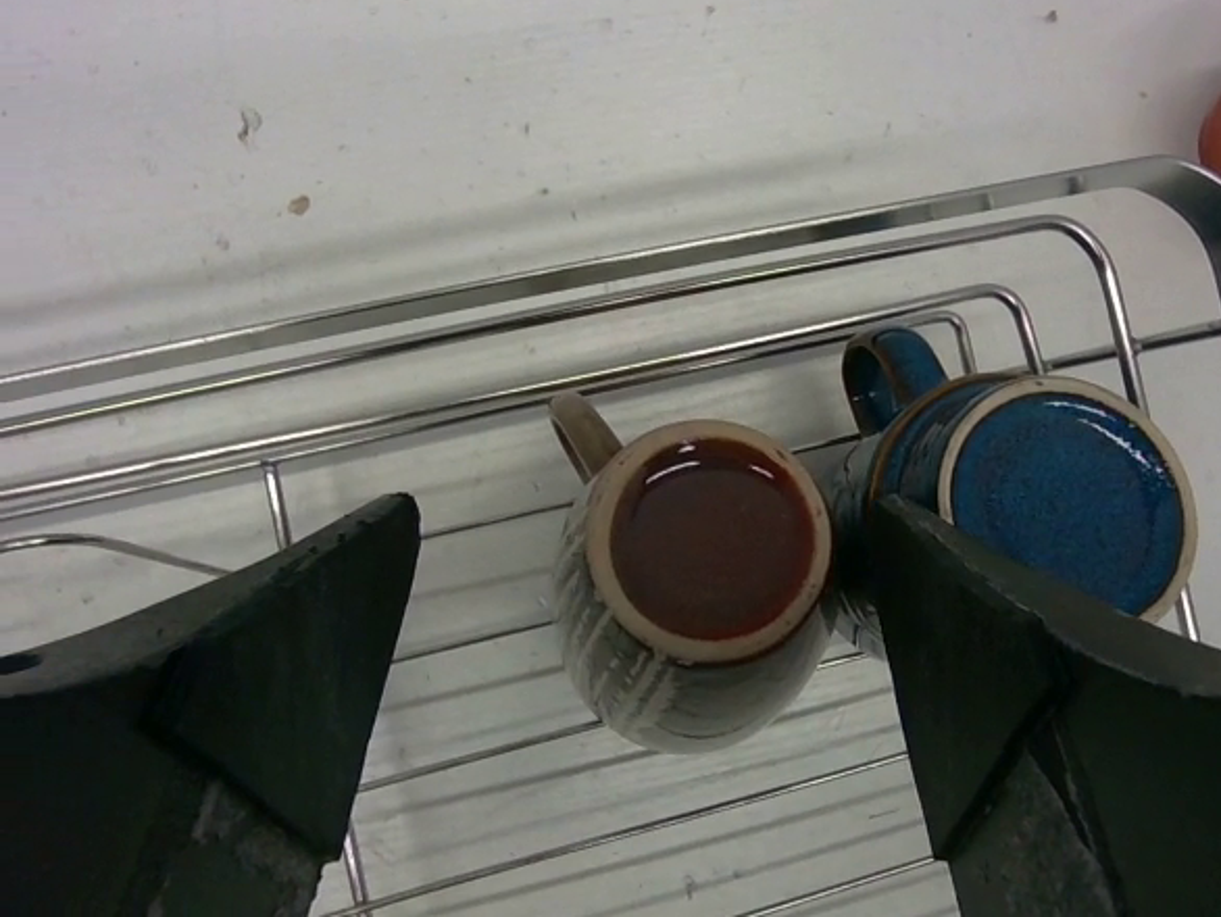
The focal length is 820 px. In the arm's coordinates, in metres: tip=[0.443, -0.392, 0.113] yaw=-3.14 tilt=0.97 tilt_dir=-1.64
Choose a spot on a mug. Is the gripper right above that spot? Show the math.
Mug: pixel (696, 542)
Where the gripper would land: (635, 557)
Gap right in the image ≈ 0.009 m
Gap up in the image ≈ 0.003 m
Image right, in the arm's axes = (cos(yaw), sin(yaw)) = (cos(-3.14), sin(-3.14)) = (-1.000, -0.002)
Image up, in the arm's axes = (-sin(yaw), cos(yaw)) = (0.002, -1.000)
Move = gap right × image right + gap up × image up = 0.009 × (-1.000, -0.002) + 0.003 × (0.002, -1.000) = (-0.009, -0.003) m
New position = tip + move = (0.443, -0.392) + (-0.009, -0.003) = (0.434, -0.395) m
Distance to move = √((-0.009)² + (-0.003)²) = 0.009 m
Lined up (within 0.02 m)? 0.009 < 0.02, so yes
